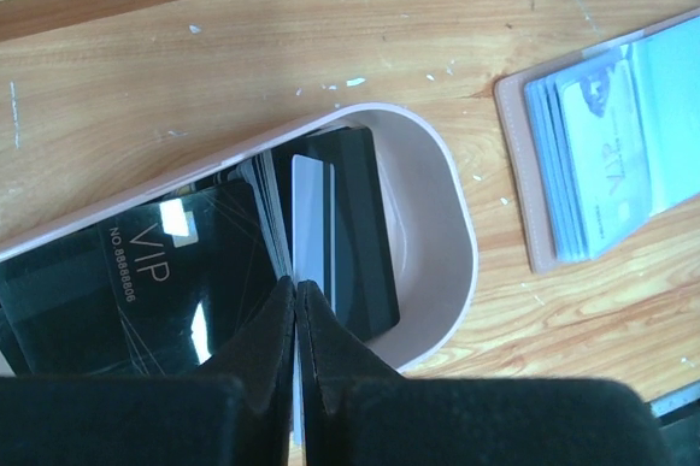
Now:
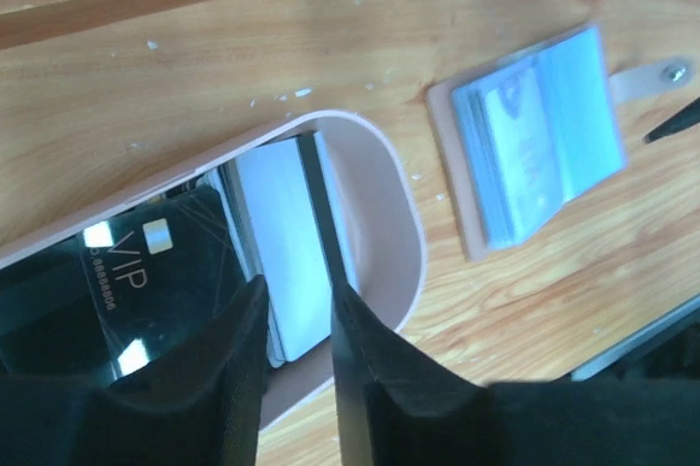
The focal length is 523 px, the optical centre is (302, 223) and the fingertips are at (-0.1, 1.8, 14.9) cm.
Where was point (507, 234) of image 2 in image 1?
[581, 246]
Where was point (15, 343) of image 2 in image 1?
[32, 329]
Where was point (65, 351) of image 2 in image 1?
[83, 340]
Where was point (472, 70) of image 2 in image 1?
[553, 61]
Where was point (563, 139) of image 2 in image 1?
[657, 142]
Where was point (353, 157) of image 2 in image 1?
[404, 153]
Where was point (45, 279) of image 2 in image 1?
[66, 267]
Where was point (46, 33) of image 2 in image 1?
[82, 15]
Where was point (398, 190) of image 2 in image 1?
[450, 192]
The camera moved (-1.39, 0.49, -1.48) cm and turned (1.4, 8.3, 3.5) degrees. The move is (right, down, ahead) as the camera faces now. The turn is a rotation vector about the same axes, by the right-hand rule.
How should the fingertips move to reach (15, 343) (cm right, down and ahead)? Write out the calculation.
Same point in image 1: (32, 329)
Lens distortion: small
Corrected for the turn = (32, 329) rotated by (-1.4, -8.3, -3.5) degrees = (-66, 373)
Shift in x = -66 - 15 = -81 px
Pixels from centre = -66 - 302 = -368 px
Depth = (focal length · move right - pixels from centre · move ahead) / shift = (523 · (-1.39) - (-368) · (-1.48)) / (-81) = (-726.97 - 544.64) / (-81) = -1271.61 / (-81) = 15.7 cm
Right of the camera = (x - centre x) · depth / focal length = (15 - 302) · 15.7 / 523 = -8.6 cm
Down from the camera = (y - centre y) · depth / focal length = (343 - 223) · 15.7 / 523 = 3.6 cm
From the fingertips = (right, down, depth) - fingertips = (-8.6, 3.6, 15.7) - (-0.1, 1.8, 14.9) = (-8.5, 1.8, 0.8) cm
Would closing now pinch that exact spot? no
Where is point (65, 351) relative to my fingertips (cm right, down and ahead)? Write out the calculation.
Same point in image 1: (83, 340)
Lens distortion: small
Corrected for the turn = (83, 340) rotated by (-1.4, -8.3, -3.5) degrees = (-5, 380)
Shift in x = -5 - 65 = -70 px
Pixels from centre = -5 - 302 = -307 px
Depth = (focal length · move right - pixels from centre · move ahead) / shift = (523 · (-1.39) - (-307) · (-1.48)) / (-70) = (-726.97 - 454.36) / (-70) = -1181.33 / (-70) = 16.9 cm
Right of the camera = (x - centre x) · depth / focal length = (65 - 302) · 16.9 / 523 = -7.7 cm
Down from the camera = (y - centre y) · depth / focal length = (351 - 223) · 16.9 / 523 = 4.1 cm
From the fingertips = (right, down, depth) - fingertips = (-7.7, 4.1, 16.9) - (-0.1, 1.8, 14.9) = (-7.6, 2.3, 2.0) cm
Would closing now pinch that exact spot? no
